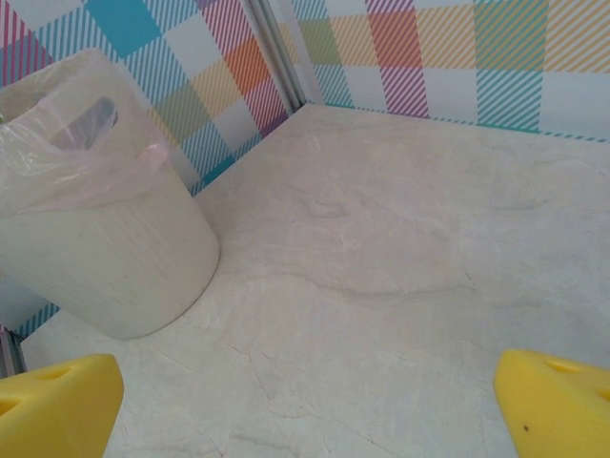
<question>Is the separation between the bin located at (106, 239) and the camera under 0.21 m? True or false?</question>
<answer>false</answer>
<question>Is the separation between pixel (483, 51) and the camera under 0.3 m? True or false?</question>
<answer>false</answer>
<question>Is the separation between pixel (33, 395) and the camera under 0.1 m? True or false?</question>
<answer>true</answer>
